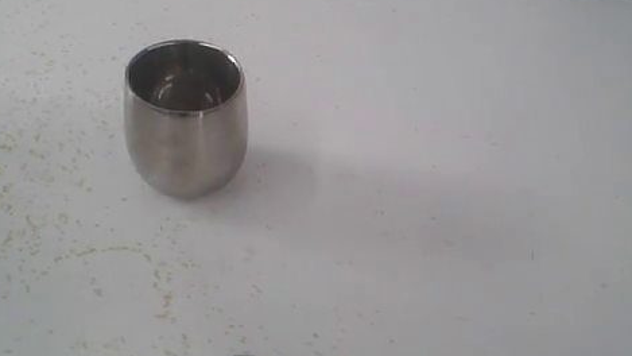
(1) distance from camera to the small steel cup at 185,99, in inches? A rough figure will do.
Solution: That's 16 in.
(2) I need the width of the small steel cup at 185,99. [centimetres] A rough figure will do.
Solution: 7 cm wide.
